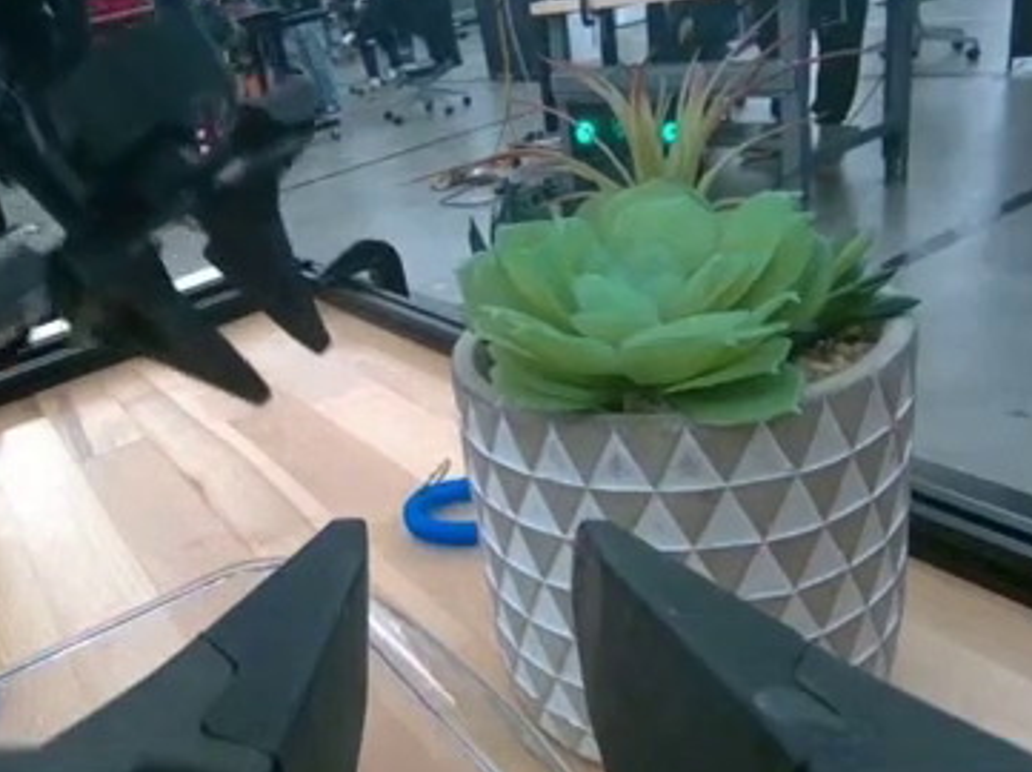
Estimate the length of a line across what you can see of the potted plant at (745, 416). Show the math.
True span ≈ 11.5 cm
Endpoints: (461, 416), (913, 416)
Span in pixels = 913 - 461 = 452 px
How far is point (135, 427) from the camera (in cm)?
62.8
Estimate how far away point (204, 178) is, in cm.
35.3
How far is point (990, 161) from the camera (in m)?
3.434
